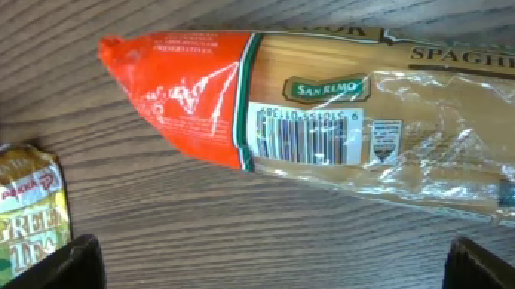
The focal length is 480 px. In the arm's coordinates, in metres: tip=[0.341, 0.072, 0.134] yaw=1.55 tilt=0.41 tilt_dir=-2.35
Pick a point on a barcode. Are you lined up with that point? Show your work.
Barcode: at (307, 134)
Where the gripper would land: (344, 145)
Gap right in the picture ≈ -0.014 m
Gap up in the picture ≈ 0.004 m
Picture right, in the arm's axes = (cos(yaw), sin(yaw)) = (cos(1.55), sin(1.55)) = (0.021, 1.000)
Picture up, in the arm's axes = (-sin(yaw), cos(yaw)) = (-1.000, 0.021)
Move = gap right * picture right + gap up * picture up = -0.014 * (0.021, 1.000) + 0.004 * (-1.000, 0.021) = (-0.004, -0.014) m
Goal = tip + move = (0.341, 0.072) + (-0.004, -0.014) = (0.337, 0.058) m
Length of the move = sqrt((-0.004)^2 + (-0.014)^2) = 0.015 m
Lined up (within 0.02 m)? 0.015 < 0.02, so yes
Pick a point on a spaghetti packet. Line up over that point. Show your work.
Spaghetti packet: at (438, 150)
Where the gripper would land: (344, 145)
Gap right in the picture ≈ 0.033 m
Gap up in the picture ≈ 0.000 m
Picture right, in the arm's axes = (cos(yaw), sin(yaw)) = (cos(1.55), sin(1.55)) = (0.021, 1.000)
Picture up, in the arm's axes = (-sin(yaw), cos(yaw)) = (-1.000, 0.021)
Move = gap right * picture right + gap up * picture up = 0.033 * (0.021, 1.000) + 0.000 * (-1.000, 0.021) = (0.001, 0.033) m
Goal = tip + move = (0.341, 0.072) + (0.001, 0.033) = (0.342, 0.105) m
Length of the move = sqrt(0.001^2 + 0.033^2) = 0.033 m
Lined up already (within 0.02 m)? 0.033 >= 0.02, so no
